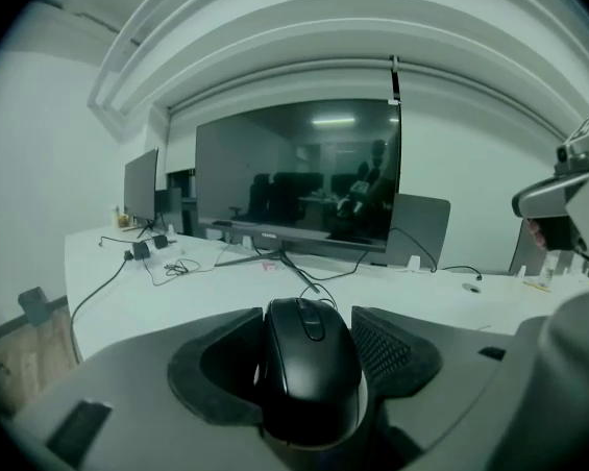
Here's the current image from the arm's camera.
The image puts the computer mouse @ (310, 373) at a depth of 0.068 m.
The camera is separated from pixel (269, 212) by 0.433 m.
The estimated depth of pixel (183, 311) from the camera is 0.273 m.
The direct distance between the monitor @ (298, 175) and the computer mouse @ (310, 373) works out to 0.381 m.
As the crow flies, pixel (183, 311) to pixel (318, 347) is 0.321 m.
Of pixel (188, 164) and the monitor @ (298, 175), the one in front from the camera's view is the monitor @ (298, 175).
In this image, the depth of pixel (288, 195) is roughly 0.400 m.
